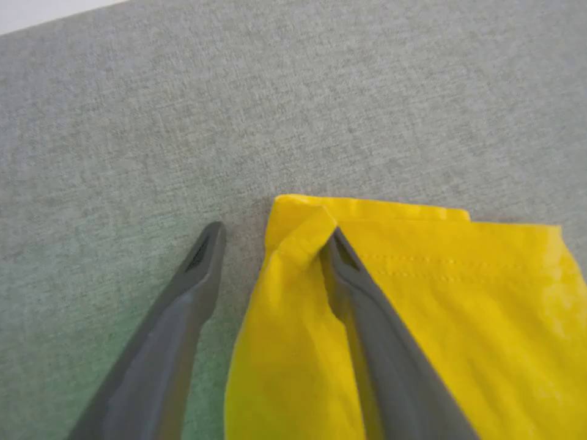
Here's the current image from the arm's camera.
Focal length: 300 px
Is pixel x=103, y=196 out past 60 millimeters from the camera?
A: Yes
B: No
=> A: Yes
Is pixel x=342, y=417 out past 200 millimeters from the camera?
A: No
B: Yes
=> A: No
Is pixel x=71, y=408 out past 40 millimeters from the camera?
A: Yes
B: No
=> A: Yes
Is pixel x=274, y=63 out past 200 millimeters from the camera?
A: Yes
B: No
=> B: No
Is pixel x=7, y=253 out past 200 millimeters from the camera?
A: No
B: Yes
=> A: No
